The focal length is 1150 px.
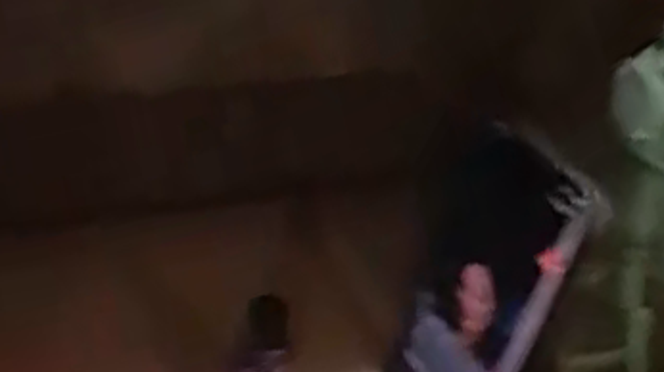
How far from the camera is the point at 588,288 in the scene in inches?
20.63

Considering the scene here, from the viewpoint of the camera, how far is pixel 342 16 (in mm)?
712

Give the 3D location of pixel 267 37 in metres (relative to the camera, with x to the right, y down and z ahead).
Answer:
(-0.040, -0.092, 0.716)

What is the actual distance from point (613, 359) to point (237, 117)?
362 millimetres

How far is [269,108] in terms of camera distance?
31.48 inches

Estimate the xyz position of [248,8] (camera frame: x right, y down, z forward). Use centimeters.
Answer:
(-5.0, -10.5, 68.9)

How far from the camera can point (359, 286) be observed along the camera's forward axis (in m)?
0.632

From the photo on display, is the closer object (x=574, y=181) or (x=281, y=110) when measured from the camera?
(x=574, y=181)

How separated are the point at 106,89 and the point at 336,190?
0.201 meters

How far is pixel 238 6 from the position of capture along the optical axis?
68.7 cm

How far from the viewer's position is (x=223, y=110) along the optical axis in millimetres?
804

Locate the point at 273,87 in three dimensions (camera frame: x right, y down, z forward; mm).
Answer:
(-39, -66, 778)

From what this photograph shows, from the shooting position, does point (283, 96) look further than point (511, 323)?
Yes

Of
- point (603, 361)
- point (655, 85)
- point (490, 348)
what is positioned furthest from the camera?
point (603, 361)

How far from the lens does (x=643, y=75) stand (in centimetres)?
42.9

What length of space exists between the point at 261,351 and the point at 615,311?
16.9 centimetres

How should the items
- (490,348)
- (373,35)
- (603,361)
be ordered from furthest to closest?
1. (373,35)
2. (603,361)
3. (490,348)

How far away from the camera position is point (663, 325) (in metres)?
0.500

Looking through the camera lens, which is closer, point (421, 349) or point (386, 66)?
point (421, 349)

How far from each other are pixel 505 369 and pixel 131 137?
1.537 ft

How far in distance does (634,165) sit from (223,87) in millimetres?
370

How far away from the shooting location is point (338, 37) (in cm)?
73.7

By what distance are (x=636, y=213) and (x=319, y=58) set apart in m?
0.333
